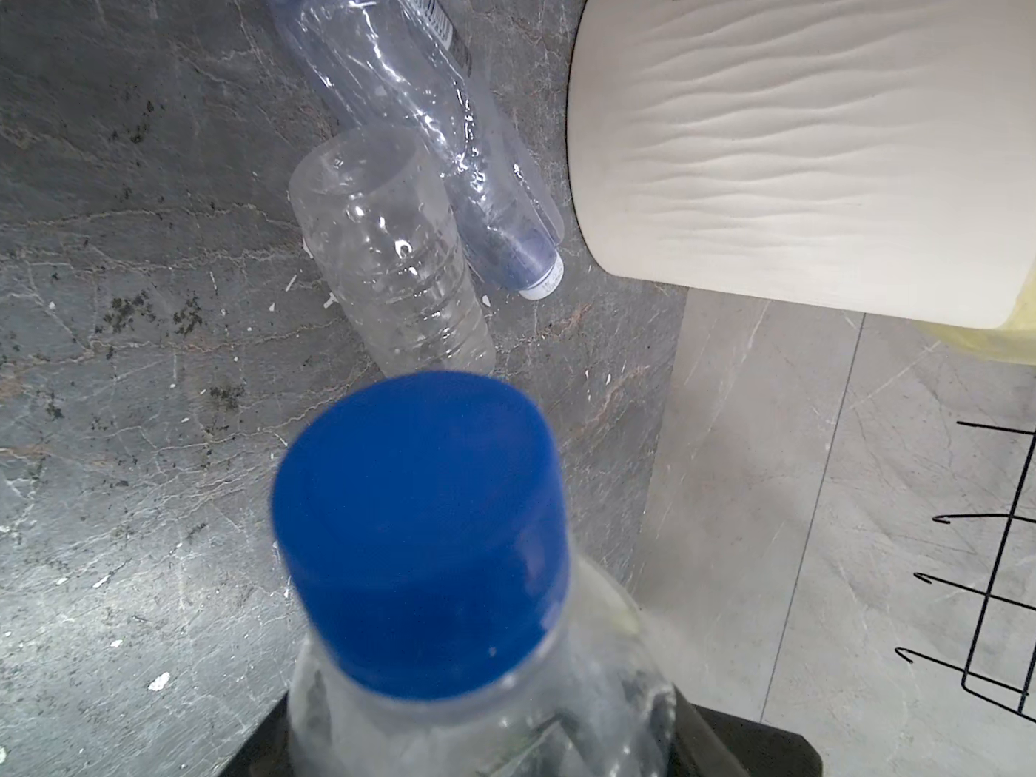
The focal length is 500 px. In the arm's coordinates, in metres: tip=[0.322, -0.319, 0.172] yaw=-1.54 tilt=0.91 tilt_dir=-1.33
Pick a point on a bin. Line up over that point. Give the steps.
Bin: at (852, 154)
Where the gripper would land: (151, 483)
Error right in the picture ≈ 0.269 m
Error up in the picture ≈ 0.120 m
Picture right, in the arm's axes = (cos(yaw), sin(yaw)) = (cos(-1.54), sin(-1.54)) = (0.031, -1.000)
Picture up, in the arm's axes = (-sin(yaw), cos(yaw)) = (1.000, 0.031)
Move = error right · picture right + error up · picture up = 0.269 · (0.031, -1.000) + 0.120 · (1.000, 0.031) = (0.128, -0.265) m
Goal = tip + move = (0.322, -0.319) + (0.128, -0.265) = (0.450, -0.584) m
Length of the move = √(0.128² + (-0.265)²) = 0.294 m
Lined up before the move (within 0.02 m)? 0.294 ≥ 0.02, so no
